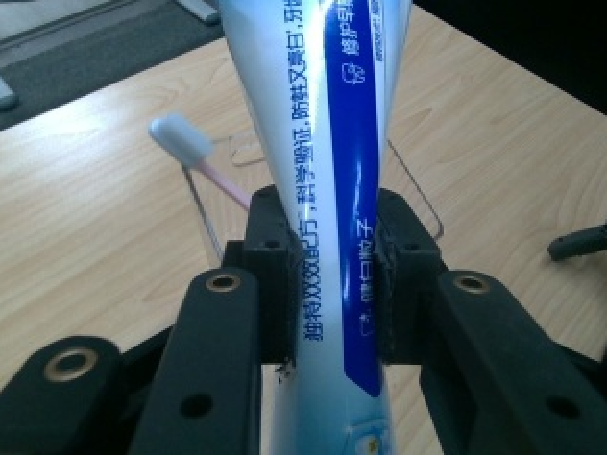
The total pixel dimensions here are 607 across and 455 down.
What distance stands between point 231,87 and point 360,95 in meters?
0.353

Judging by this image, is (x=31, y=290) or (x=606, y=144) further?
(x=606, y=144)

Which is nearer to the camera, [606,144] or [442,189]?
[442,189]

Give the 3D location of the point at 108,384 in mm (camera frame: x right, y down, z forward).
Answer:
(-27, 22, 57)

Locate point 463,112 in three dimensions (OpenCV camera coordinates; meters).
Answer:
(0.165, -0.119, 0.430)

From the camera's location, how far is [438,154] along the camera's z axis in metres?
0.392

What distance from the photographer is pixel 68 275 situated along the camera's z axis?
287mm

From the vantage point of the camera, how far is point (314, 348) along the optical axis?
0.086m

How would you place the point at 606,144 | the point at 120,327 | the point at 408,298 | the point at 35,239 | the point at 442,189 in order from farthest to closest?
1. the point at 606,144
2. the point at 442,189
3. the point at 35,239
4. the point at 120,327
5. the point at 408,298

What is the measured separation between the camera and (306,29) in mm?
86

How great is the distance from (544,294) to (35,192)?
401 mm

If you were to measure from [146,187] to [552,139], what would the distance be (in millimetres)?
392

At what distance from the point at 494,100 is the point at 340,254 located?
43.2cm

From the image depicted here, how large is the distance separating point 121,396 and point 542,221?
0.380m

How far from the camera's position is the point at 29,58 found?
129.5cm

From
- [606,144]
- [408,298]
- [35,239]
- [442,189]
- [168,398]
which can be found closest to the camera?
[168,398]

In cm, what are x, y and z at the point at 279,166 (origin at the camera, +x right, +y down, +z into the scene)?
(-0.5, -1.3, 9.0)

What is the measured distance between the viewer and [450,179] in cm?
37.6

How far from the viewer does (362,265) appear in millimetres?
88

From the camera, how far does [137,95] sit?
0.392 m

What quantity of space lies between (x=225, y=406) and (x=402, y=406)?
0.243m

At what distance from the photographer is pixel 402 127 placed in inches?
16.04

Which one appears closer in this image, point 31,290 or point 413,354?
point 413,354
